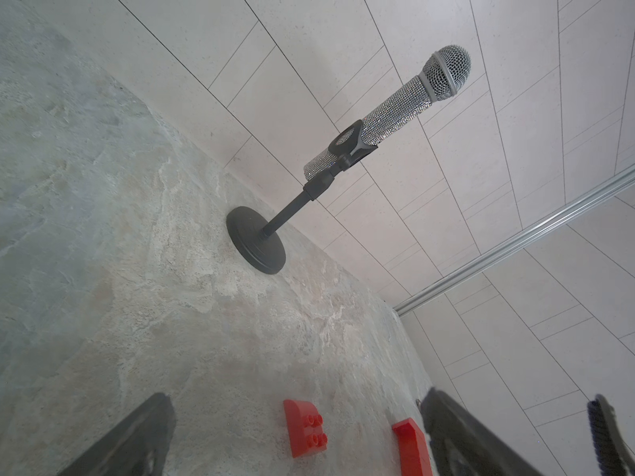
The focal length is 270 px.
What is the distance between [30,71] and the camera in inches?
9.17

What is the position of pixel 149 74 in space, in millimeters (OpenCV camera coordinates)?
(-237, -215, 368)

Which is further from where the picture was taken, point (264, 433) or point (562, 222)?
point (562, 222)

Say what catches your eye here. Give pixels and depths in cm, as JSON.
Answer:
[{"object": "sloped red brick", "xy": [305, 428], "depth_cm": 23.8}]

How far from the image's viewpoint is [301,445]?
0.748ft

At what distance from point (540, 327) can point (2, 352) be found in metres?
0.969

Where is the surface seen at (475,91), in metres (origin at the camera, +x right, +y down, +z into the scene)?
(0.287, -0.251, 0.522)

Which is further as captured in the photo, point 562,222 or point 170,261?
point 562,222

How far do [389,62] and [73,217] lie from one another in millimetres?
461

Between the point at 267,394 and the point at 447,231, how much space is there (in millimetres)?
668

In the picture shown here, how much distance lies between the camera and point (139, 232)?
228 millimetres

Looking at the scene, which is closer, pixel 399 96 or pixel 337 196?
pixel 399 96

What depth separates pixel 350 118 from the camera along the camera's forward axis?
48.4cm

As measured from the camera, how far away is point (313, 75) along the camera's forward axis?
0.429 metres

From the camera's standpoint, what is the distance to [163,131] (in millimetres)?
354

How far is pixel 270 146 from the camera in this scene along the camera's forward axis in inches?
18.79

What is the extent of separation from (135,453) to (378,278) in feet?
2.544

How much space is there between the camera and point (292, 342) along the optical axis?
32.0 centimetres
